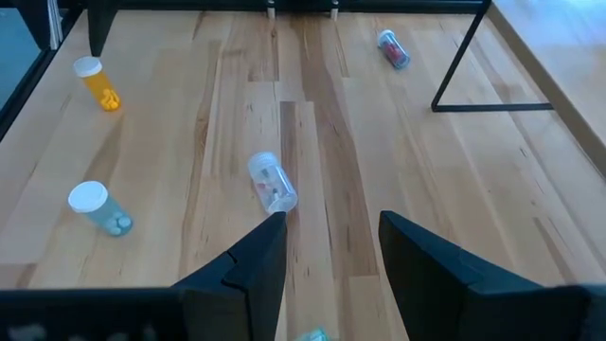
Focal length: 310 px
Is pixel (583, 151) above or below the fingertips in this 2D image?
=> above
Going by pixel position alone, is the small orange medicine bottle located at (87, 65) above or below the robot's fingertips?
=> above
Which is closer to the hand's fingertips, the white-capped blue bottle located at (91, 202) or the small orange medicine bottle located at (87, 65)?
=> the white-capped blue bottle
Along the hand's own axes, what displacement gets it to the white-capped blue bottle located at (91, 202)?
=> left by 18.6 cm, down by 5.3 cm, forward by 12.3 cm
